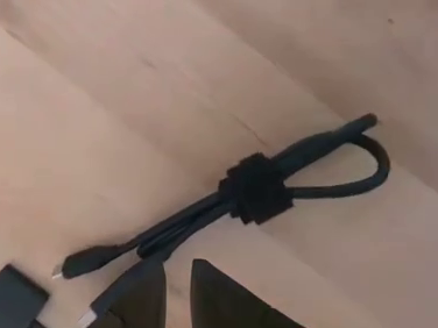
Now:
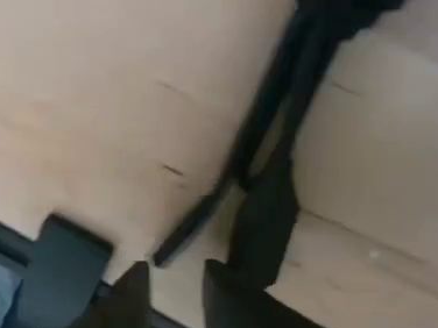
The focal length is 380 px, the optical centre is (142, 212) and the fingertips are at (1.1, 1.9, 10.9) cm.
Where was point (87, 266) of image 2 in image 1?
[27, 308]
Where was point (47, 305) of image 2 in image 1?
out of view
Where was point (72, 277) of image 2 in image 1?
[13, 315]
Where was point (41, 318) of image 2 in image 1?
out of view
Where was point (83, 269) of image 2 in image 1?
[23, 309]
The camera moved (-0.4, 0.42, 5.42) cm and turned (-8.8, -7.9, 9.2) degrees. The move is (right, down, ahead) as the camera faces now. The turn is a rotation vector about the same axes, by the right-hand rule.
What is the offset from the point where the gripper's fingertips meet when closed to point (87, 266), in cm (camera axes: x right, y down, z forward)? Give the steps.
In image 1: (27, 308)
Lens distortion: small
With the camera's turn undone = (27, 308) rotated by (8.8, 7.9, -9.2) degrees = (96, 258)
Parallax in x = 96 - 87 = 9 px, too small to triangulate
Estimated depth ≈ 12.8 cm
Right of the camera = (x - centre x) · depth / focal length = (87 - 142) · 12.8 / 380 = -1.9 cm
Down from the camera = (y - centre y) · depth / focal length = (266 - 212) · 12.8 / 380 = 1.8 cm
Offset = (right, down, depth) - fingertips = (-1.9, 1.8, 12.8) - (1.1, 1.9, 10.9) = (-3.0, -0.1, 1.9) cm
Between the fingers? no
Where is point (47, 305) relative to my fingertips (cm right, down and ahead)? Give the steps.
In image 1: out of view, so can't triangulate
Estimated depth ≈ 13.5 cm
Right of the camera = (x - centre x) · depth / focal length = (47 - 142) · 13.5 / 380 = -3.4 cm
Down from the camera = (y - centre y) · depth / focal length = (305 - 212) · 13.5 / 380 = 3.3 cm
Offset = (right, down, depth) - fingertips = (-3.4, 3.3, 13.5) - (1.1, 1.9, 10.9) = (-4.5, 1.4, 2.6) cm
Between the fingers? no
